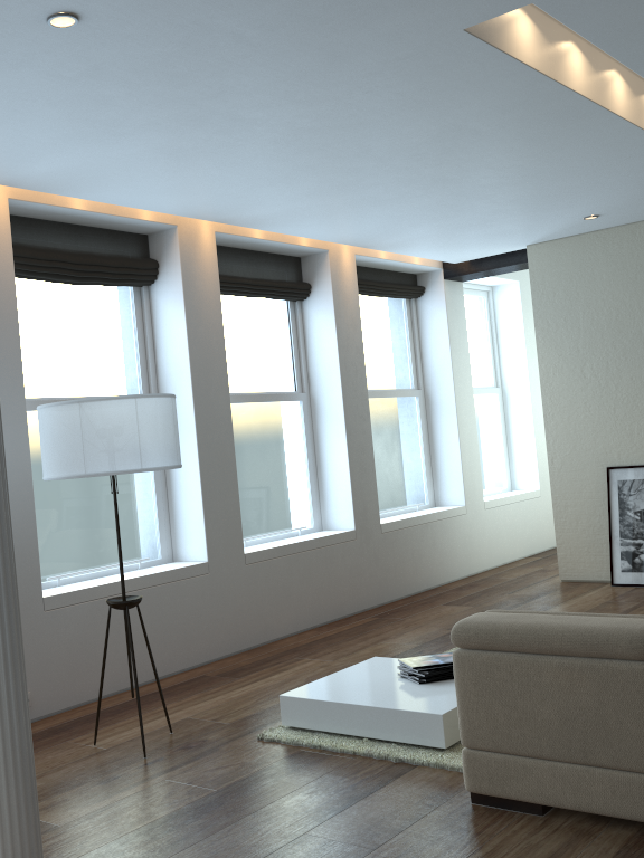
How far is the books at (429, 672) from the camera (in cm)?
506.2
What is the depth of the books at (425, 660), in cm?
506.3
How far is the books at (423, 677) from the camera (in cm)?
506.1
